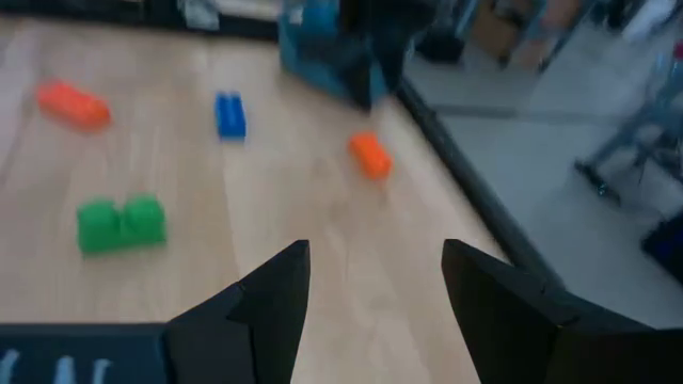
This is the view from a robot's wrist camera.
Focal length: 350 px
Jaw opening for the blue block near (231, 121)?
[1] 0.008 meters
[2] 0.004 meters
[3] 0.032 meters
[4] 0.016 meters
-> [3]
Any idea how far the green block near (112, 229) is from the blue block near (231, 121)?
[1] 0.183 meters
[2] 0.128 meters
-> [1]
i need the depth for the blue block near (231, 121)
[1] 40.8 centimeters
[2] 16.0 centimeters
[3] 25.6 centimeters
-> [1]
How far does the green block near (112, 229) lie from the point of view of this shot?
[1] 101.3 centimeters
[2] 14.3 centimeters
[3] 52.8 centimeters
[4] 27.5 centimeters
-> [4]
